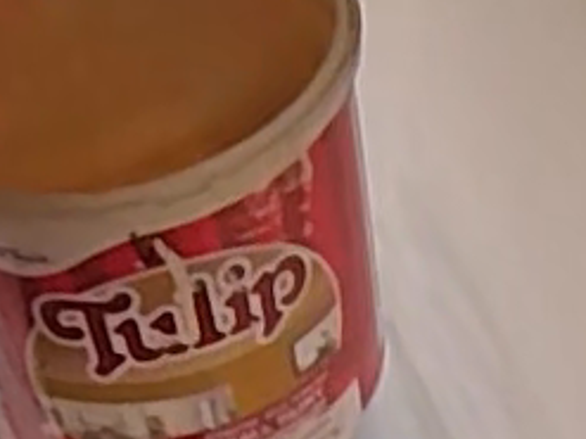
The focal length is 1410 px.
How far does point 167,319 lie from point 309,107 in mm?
89

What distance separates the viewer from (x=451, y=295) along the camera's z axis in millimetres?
1629

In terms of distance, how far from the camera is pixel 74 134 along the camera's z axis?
632mm

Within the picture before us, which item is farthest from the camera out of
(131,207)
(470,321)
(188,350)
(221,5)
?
(470,321)

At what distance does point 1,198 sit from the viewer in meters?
0.462

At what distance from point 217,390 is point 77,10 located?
0.597 feet

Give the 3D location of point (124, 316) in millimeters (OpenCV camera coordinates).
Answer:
(-57, 33, 487)

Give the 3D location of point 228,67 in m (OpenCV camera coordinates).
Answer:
(-0.027, -0.064, 0.600)

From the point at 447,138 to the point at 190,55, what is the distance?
102.2 centimetres

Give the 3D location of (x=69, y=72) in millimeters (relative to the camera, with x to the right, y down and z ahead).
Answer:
(-97, -64, 619)

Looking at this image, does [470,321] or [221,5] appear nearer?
[221,5]

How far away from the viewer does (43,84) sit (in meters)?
0.624

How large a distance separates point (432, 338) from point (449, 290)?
0.351 feet

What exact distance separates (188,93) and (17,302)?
153mm

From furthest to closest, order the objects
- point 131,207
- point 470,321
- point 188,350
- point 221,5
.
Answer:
point 470,321, point 221,5, point 188,350, point 131,207

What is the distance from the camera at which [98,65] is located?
614 mm

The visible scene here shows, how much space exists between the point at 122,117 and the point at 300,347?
15.0 cm

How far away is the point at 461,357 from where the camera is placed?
1.677 m

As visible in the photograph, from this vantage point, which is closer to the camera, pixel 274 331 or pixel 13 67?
pixel 274 331

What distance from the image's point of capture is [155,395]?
518 millimetres

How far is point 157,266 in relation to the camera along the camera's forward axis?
1.545ft

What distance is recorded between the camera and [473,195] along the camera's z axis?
1.578 m
